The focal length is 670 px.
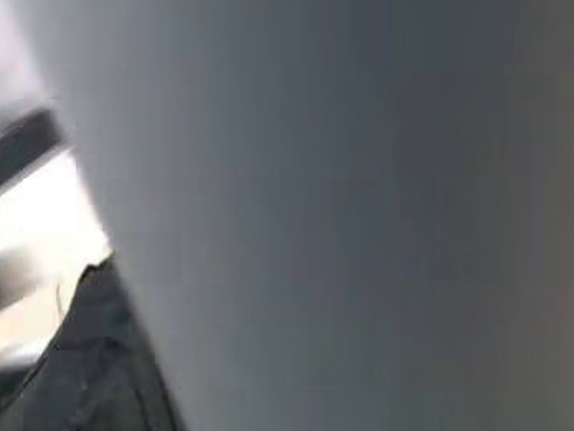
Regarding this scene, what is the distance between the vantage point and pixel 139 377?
0.218 feet

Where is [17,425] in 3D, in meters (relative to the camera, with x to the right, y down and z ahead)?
(-0.024, 0.019, 0.062)

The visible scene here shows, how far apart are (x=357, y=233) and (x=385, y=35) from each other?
0.014 m

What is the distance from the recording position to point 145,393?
0.067 m

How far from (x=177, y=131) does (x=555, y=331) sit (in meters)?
0.033

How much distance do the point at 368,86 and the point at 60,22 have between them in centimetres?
2.2

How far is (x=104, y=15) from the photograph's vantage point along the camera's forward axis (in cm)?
4.4

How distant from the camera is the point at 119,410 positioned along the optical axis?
64 millimetres

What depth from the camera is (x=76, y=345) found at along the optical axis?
0.068m

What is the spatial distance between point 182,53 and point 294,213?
0.014m

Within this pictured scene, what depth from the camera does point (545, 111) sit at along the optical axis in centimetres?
4.4

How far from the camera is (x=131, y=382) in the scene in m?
0.065

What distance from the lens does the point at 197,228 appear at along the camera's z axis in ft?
0.167

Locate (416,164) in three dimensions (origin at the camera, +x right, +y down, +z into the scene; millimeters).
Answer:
(9, -4, 45)

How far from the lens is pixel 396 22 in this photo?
0.132ft

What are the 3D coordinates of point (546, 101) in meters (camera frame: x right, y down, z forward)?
(0.017, -0.008, 0.043)

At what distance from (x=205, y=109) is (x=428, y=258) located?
19mm
